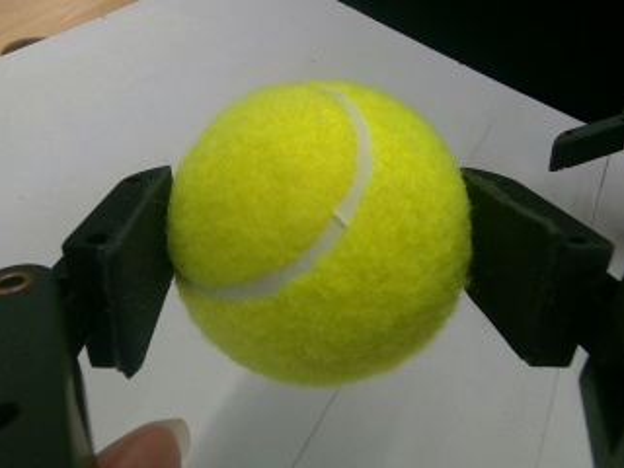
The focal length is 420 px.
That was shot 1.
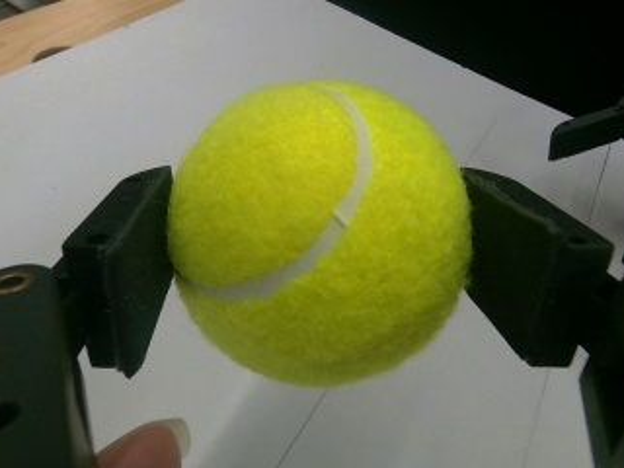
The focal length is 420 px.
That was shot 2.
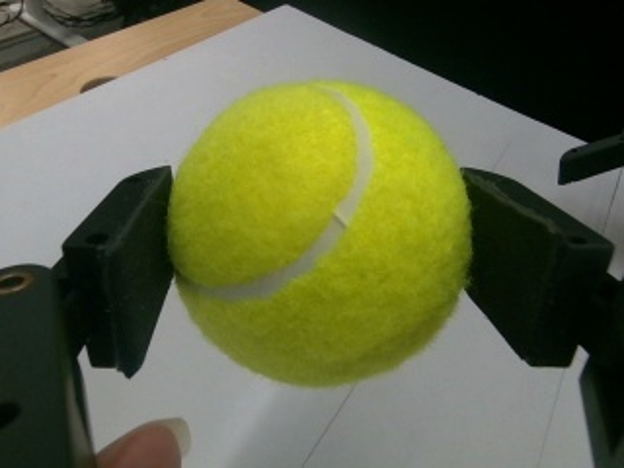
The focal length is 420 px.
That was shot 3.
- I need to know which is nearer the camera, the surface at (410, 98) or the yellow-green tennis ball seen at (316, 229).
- the yellow-green tennis ball seen at (316, 229)
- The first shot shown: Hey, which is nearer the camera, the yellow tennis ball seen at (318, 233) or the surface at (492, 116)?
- the yellow tennis ball seen at (318, 233)
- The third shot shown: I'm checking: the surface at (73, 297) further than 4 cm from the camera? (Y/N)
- Y
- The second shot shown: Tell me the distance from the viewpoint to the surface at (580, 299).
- 8.1 cm
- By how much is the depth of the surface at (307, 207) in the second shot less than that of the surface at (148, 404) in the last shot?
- 11.0 cm
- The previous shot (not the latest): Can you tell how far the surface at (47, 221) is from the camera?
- 21.8 cm
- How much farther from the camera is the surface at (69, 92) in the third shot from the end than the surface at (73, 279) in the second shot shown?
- 19.3 cm
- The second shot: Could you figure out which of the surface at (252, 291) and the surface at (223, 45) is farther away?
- the surface at (223, 45)
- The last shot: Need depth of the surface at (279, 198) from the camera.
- 8.0 cm
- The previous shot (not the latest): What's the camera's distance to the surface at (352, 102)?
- 8.8 cm
